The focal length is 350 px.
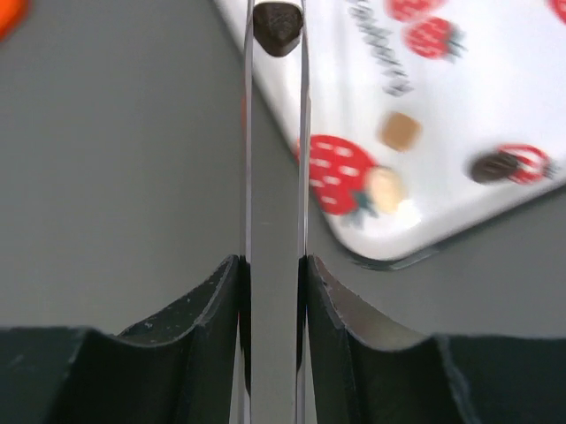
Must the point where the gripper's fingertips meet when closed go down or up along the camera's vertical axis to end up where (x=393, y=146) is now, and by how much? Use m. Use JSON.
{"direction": "up", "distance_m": 0.076}

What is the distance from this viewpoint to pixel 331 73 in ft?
0.93

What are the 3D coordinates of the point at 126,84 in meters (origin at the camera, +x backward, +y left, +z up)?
(-0.314, 0.143, 0.119)

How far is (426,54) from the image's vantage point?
10.75 inches

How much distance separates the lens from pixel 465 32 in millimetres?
268

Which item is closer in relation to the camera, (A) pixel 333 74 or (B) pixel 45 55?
(A) pixel 333 74

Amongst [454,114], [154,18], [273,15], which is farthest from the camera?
[154,18]

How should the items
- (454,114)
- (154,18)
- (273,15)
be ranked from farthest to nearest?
1. (154,18)
2. (454,114)
3. (273,15)

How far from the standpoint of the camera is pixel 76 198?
1.068ft

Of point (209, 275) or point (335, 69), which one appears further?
point (209, 275)

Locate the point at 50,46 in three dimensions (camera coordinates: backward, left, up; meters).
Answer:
(-0.324, 0.220, 0.160)

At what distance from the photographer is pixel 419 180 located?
27.6 centimetres

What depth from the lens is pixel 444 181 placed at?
27.3cm

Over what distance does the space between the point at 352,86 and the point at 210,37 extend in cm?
13.1

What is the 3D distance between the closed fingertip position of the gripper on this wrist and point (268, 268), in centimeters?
15.4

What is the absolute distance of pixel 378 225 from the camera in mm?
282

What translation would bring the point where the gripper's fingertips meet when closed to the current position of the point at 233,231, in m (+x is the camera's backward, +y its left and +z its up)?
(-0.155, 0.040, 0.005)

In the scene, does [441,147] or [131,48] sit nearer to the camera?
[441,147]

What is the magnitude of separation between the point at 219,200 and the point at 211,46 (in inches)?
5.33

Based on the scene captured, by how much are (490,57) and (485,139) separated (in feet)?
0.21

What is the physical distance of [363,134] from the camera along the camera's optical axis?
282 millimetres

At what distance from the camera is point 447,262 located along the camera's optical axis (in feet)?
0.91

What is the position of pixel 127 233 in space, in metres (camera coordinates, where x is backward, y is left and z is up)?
(-0.319, 0.143, -0.017)

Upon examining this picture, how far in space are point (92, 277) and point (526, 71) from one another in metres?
0.41

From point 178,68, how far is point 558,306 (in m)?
0.37

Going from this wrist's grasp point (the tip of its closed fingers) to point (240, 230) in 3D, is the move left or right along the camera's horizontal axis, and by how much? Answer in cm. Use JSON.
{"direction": "left", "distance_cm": 3.3}

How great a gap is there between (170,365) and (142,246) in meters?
0.29
